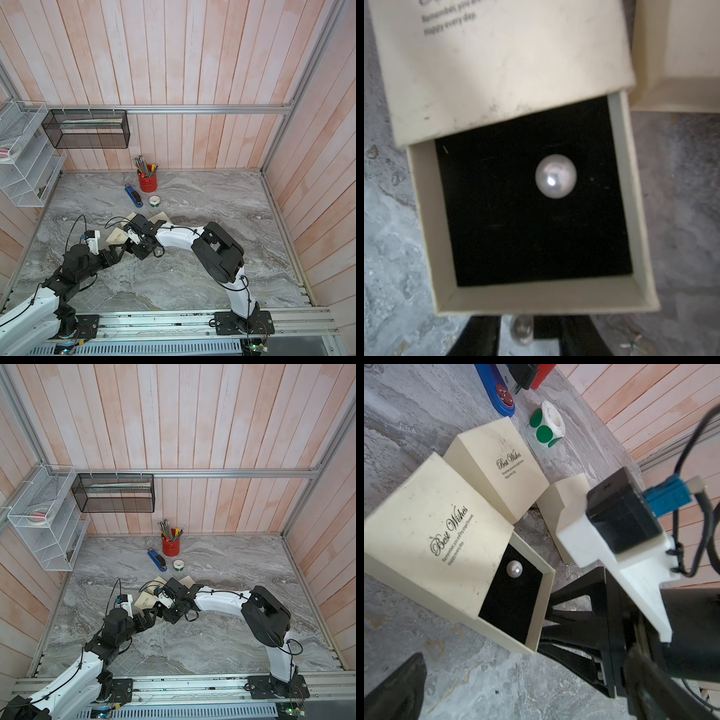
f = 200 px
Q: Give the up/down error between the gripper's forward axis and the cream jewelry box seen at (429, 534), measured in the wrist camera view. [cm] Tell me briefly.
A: The cream jewelry box seen at (429, 534) is 3.8 cm up.
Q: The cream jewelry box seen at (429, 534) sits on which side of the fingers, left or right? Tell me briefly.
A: I'm going with left.
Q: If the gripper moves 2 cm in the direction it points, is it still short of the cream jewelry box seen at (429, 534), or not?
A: yes
